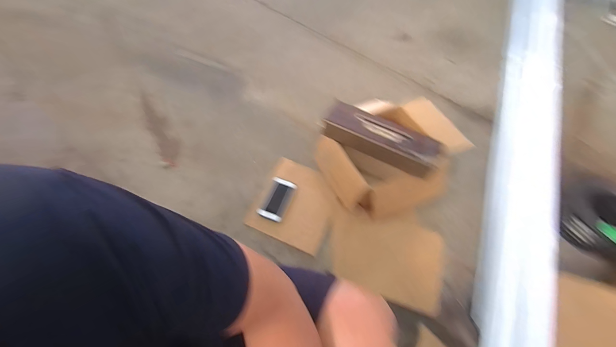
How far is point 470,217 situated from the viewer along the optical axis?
2.803ft

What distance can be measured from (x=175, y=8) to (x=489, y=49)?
1886 mm

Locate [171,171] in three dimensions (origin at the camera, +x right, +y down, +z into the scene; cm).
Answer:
(-51.9, -0.9, 99.0)

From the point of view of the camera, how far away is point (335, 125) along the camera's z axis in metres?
0.826

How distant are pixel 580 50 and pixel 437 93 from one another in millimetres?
1335

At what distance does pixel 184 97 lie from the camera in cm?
116.8

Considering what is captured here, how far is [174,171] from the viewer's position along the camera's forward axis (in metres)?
0.991

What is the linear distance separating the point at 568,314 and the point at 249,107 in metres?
1.288

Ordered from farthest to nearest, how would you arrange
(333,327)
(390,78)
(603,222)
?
(390,78) → (603,222) → (333,327)

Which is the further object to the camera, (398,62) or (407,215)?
(398,62)

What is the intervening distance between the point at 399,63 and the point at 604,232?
1007 mm

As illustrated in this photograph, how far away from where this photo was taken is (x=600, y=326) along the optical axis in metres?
0.684

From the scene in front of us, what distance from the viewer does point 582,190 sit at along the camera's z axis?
38.31 inches

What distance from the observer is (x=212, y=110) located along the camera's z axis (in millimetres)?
1138

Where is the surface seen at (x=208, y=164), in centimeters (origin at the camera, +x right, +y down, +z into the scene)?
(-39.0, -3.4, 102.2)

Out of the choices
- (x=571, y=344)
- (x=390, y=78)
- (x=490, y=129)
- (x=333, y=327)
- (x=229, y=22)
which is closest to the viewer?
(x=333, y=327)

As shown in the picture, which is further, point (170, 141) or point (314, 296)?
point (170, 141)

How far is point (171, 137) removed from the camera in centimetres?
106.0

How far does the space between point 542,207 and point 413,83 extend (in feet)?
2.329

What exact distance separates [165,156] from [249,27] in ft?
3.087

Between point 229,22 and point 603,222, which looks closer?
point 603,222

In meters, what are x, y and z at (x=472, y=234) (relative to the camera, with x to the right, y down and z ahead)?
(0.508, 0.189, 0.807)

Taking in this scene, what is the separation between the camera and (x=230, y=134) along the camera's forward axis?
1091 millimetres
